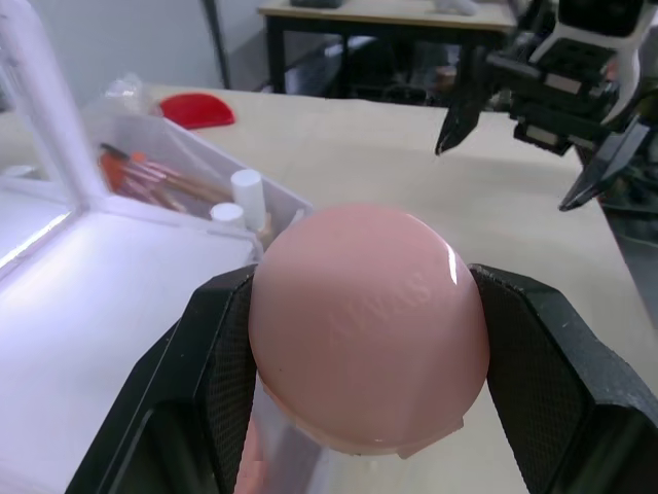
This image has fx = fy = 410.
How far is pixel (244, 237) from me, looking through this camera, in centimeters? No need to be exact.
25 centimeters.

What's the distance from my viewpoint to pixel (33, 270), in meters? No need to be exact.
0.24 meters.

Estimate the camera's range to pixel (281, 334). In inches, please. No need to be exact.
3 inches.

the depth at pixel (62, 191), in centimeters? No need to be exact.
27 centimeters.

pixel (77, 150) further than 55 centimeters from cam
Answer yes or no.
No.

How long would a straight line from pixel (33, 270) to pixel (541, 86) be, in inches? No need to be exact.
13 inches.

